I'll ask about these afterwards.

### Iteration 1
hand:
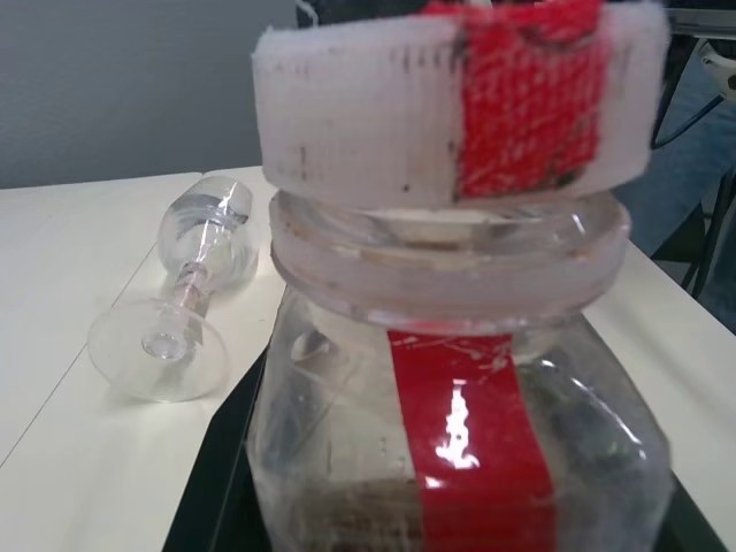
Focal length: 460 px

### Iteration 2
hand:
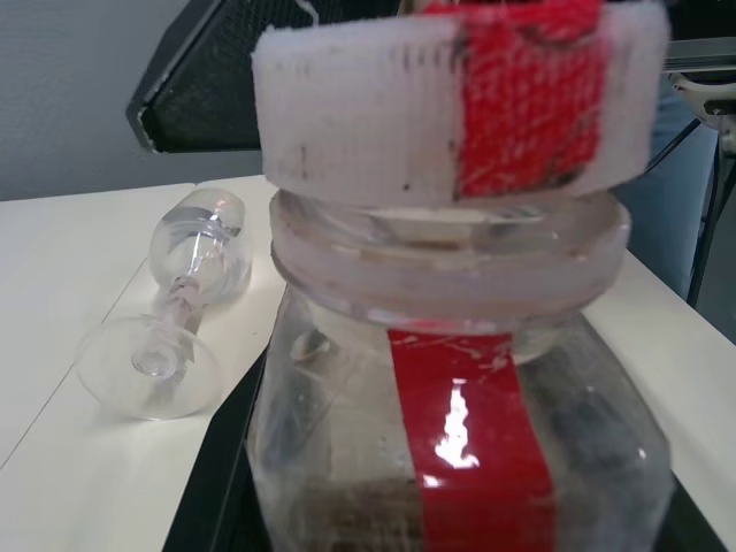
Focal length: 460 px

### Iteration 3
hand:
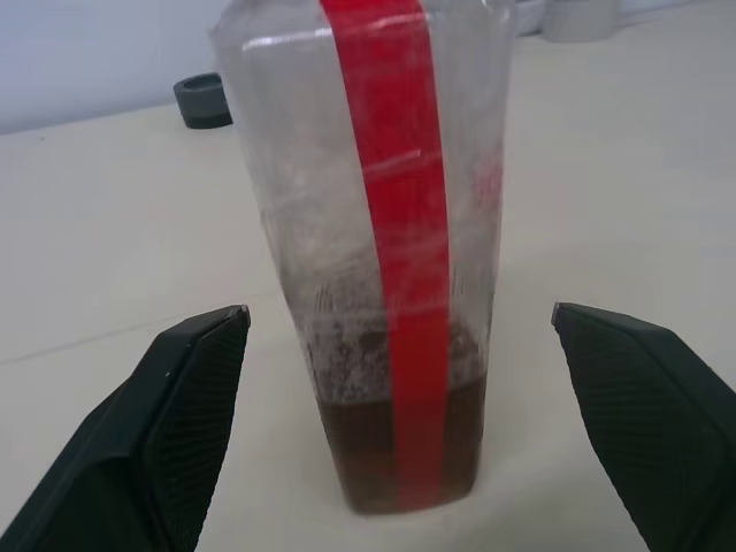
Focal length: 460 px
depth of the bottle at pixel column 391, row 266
Looks like 8.9 cm.
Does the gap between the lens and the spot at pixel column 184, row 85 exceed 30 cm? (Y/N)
Y
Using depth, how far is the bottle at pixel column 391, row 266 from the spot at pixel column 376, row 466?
It's about 6.3 cm.
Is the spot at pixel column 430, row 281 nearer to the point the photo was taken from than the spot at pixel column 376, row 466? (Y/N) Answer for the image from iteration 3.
Y
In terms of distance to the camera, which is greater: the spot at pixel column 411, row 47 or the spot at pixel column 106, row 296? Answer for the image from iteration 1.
I think the spot at pixel column 106, row 296.
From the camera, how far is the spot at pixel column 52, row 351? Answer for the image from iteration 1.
Around 29.5 cm.
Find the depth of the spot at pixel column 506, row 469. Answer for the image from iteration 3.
Maybe 13.6 cm.
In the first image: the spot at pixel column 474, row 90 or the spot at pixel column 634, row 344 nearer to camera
The spot at pixel column 474, row 90 sits closer.
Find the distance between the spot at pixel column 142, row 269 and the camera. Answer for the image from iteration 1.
Somewhere near 35.9 cm.
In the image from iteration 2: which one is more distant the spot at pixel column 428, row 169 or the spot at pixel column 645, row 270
The spot at pixel column 645, row 270 is the farther one.
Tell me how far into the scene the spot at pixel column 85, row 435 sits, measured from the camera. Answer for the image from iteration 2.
24.3 cm.
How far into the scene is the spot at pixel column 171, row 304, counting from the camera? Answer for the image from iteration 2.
It's about 30.0 cm away.
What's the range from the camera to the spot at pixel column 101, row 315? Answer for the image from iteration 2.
That's 32.7 cm.
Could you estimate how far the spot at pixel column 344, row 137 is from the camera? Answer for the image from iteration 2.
The camera is 6.9 cm from the spot at pixel column 344, row 137.
